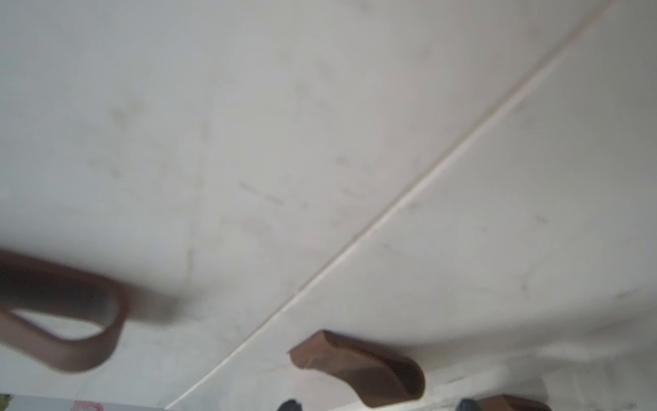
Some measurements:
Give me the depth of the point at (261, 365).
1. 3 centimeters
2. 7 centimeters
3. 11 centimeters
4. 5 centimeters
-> 3
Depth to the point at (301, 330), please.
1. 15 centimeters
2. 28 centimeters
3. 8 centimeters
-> 3
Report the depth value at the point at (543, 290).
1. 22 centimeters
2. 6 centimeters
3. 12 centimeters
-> 2
